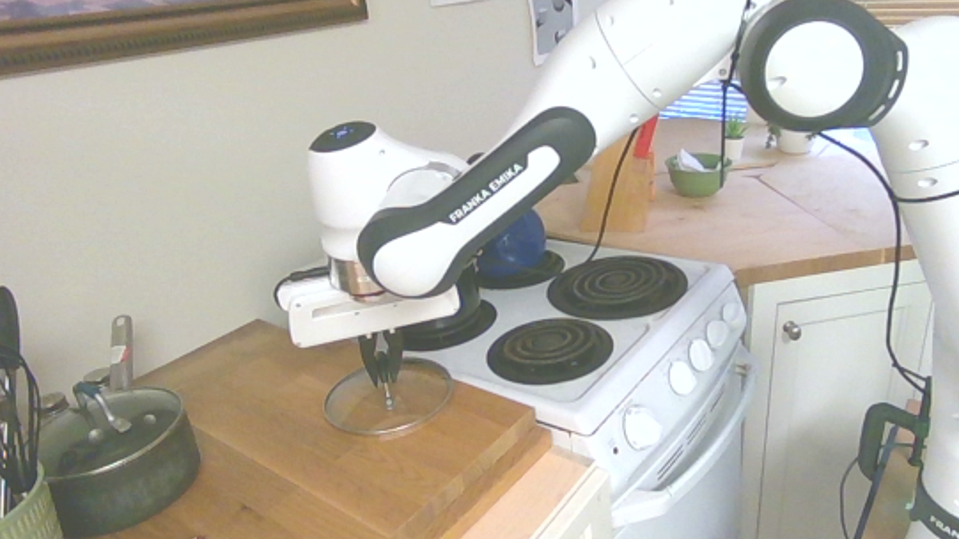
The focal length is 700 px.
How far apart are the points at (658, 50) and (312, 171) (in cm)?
36.1
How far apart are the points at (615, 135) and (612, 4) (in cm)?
11.2
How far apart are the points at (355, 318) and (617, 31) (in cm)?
44.9
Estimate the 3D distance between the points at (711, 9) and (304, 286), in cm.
52.0
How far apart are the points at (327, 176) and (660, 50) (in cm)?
34.6
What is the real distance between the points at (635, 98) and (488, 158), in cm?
14.0
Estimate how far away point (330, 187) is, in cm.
70.6
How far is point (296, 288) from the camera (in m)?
0.793
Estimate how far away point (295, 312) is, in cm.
79.3
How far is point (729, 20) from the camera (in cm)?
57.9
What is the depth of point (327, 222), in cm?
73.3
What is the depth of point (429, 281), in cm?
65.8
